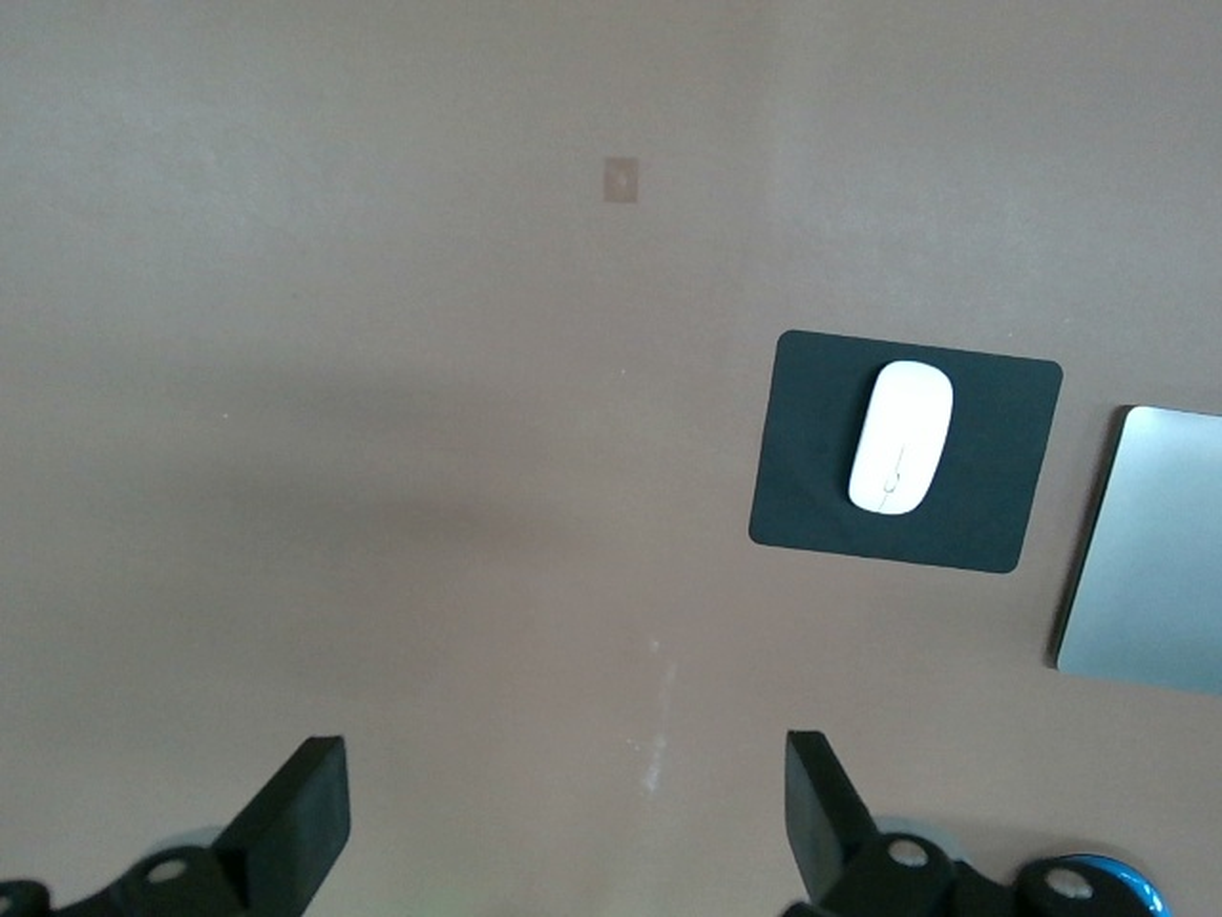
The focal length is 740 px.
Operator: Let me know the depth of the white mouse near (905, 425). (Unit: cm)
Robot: 53.0 centimeters
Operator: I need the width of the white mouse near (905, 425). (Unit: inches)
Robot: 2.3 inches
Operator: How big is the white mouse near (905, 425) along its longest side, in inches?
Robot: 4.3 inches
